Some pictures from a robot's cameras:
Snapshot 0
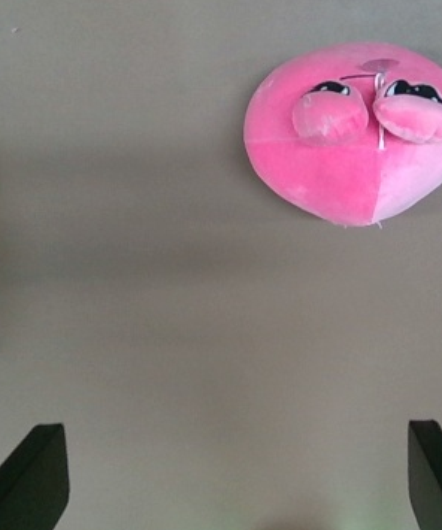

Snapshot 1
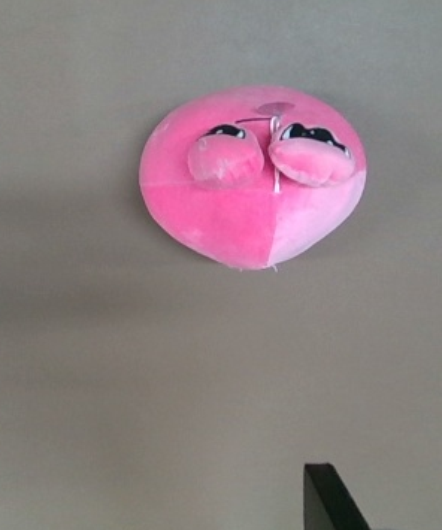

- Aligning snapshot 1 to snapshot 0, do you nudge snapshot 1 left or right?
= right
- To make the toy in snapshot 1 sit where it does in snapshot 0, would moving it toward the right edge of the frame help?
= yes
